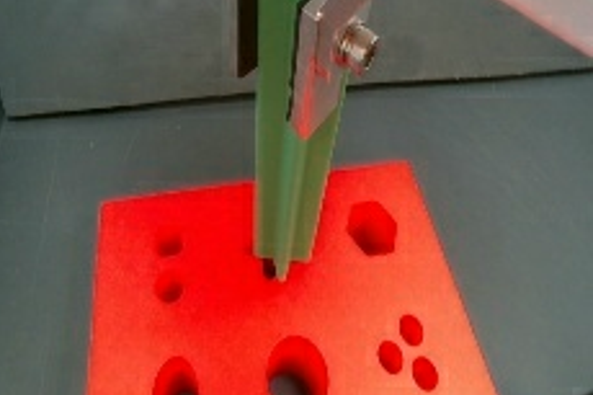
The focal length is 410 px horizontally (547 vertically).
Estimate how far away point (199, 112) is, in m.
0.40
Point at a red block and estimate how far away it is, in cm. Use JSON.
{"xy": [377, 329], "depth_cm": 24.7}
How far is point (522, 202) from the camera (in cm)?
36.3
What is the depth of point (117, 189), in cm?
35.0
